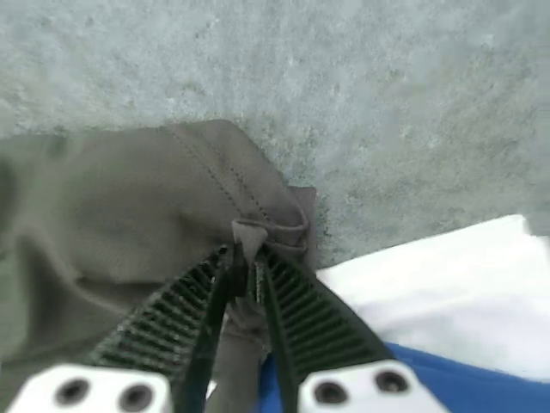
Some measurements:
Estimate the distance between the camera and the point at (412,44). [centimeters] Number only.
14.3

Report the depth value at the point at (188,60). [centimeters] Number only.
14.2

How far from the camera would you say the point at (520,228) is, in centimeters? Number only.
15.3

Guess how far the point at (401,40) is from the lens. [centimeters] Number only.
14.3

